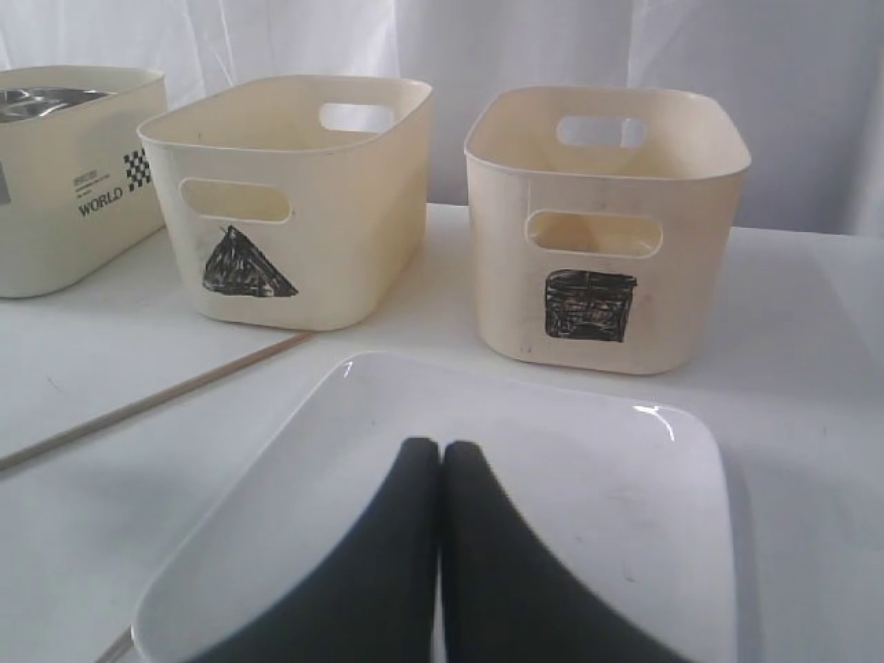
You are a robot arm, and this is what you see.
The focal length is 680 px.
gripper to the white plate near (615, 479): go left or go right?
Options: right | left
right
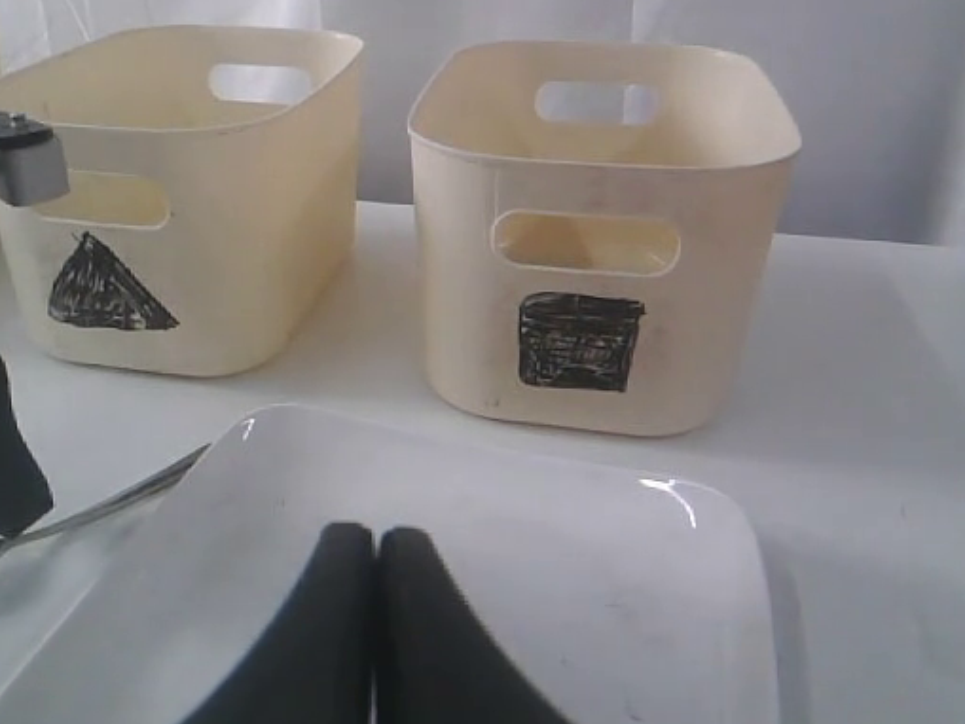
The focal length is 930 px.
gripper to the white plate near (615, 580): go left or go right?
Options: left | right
right
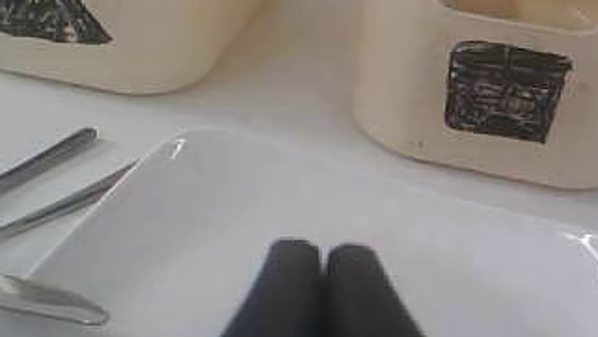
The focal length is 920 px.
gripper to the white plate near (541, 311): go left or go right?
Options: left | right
right
